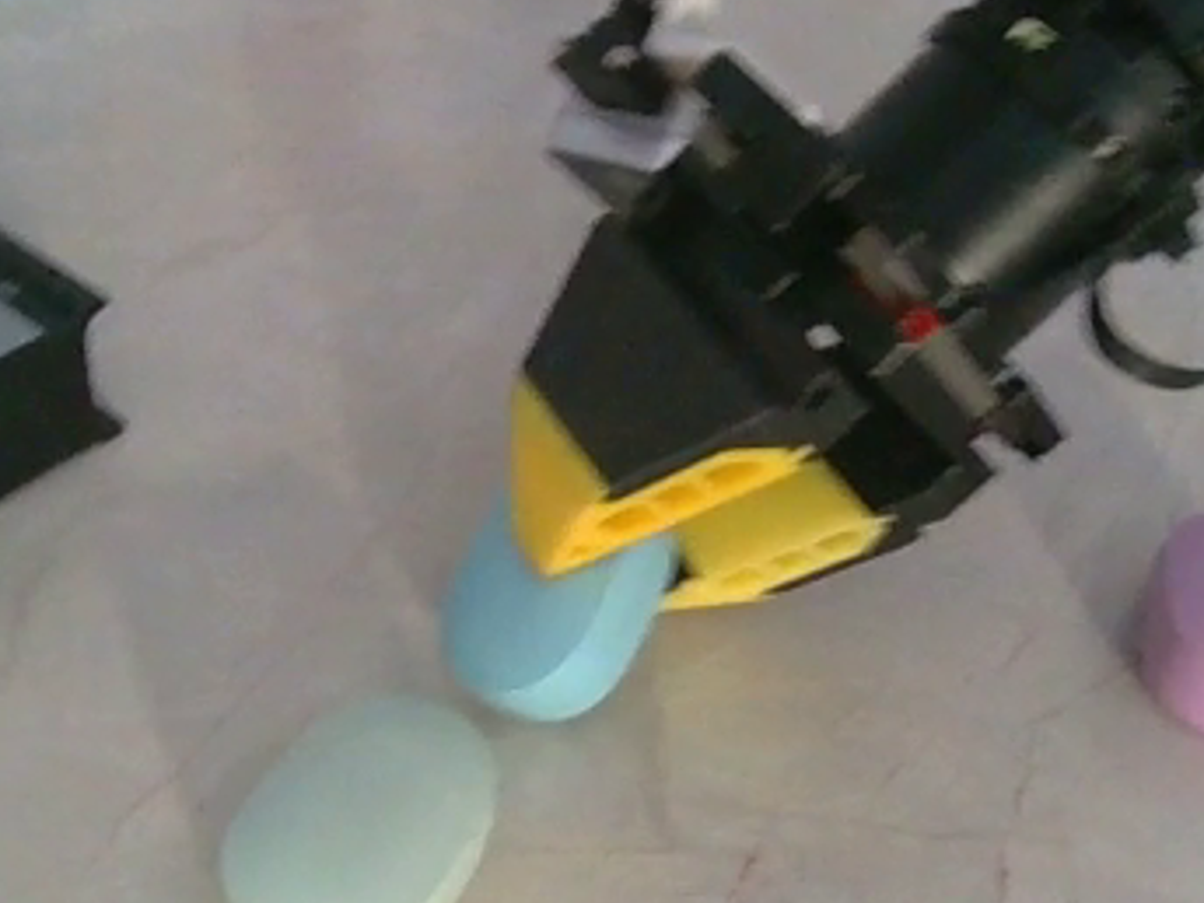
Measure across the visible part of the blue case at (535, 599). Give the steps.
Actual span ≈ 4.3 cm
Opposite edges: (458, 564), (639, 647)
Apparent span = √((639 - 458)² + (647 - 564)²) = 199 px
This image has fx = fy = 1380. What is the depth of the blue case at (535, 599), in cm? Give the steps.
Distance from the camera = focal length × actual span / apparent span = 1380 × 4.3 / 199 = 29.8 cm
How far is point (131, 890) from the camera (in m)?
0.263
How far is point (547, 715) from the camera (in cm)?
29.2
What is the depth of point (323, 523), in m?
0.340
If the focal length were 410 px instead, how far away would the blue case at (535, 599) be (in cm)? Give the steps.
Distance from the camera = focal length × actual span / apparent span = 410 × 4.3 / 199 = 8.9 cm
